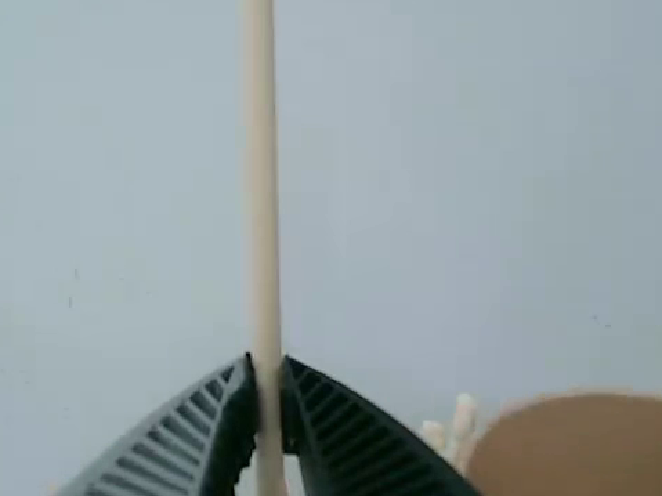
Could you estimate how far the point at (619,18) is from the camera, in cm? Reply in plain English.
From where the picture was taken, the point at (619,18) is about 33 centimeters away.
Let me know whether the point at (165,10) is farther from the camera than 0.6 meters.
no
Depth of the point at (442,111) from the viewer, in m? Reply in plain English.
Relative to the camera, the point at (442,111) sits at a depth of 0.33 meters.
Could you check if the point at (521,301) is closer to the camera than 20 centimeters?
no
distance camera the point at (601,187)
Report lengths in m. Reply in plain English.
From the lens, the point at (601,187) is about 0.35 meters away.
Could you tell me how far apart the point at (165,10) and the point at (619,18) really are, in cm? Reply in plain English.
Going straight from the point at (165,10) to the point at (619,18) covers 23 centimeters.
